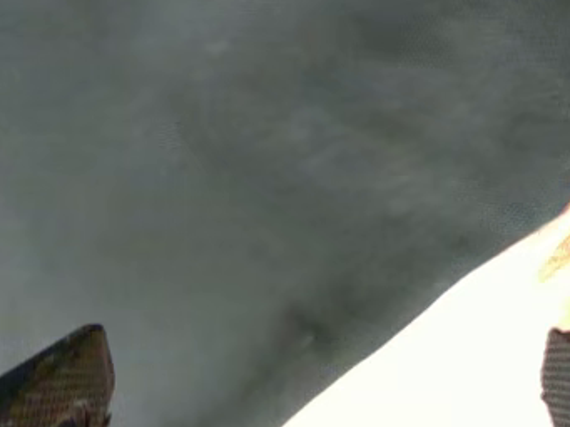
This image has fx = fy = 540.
Camera-to-black fabric at [219, 86] range?
Answer:
0.140 metres
Sideways and up-down adjustment to point the claw at the black fabric at [219, 86]?
Answer:
left by 0.031 metres and up by 0.029 metres
